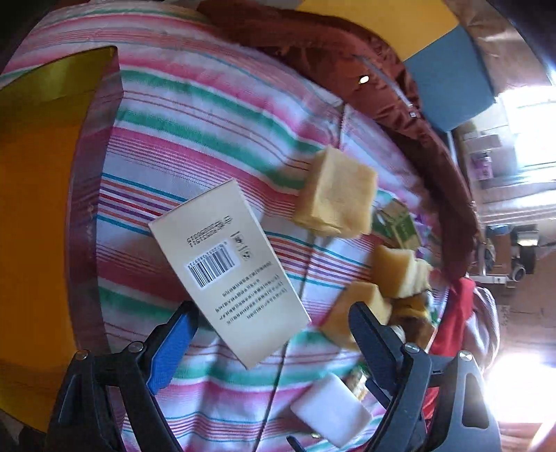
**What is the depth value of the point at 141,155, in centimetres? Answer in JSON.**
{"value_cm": 12.8}

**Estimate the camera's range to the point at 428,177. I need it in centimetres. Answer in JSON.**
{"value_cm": 32.3}

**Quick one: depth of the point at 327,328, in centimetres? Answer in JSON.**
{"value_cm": 19.7}

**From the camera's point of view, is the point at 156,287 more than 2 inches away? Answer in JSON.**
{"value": true}

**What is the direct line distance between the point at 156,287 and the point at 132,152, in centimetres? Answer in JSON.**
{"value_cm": 10.3}

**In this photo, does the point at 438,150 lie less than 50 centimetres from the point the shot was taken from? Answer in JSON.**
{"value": true}

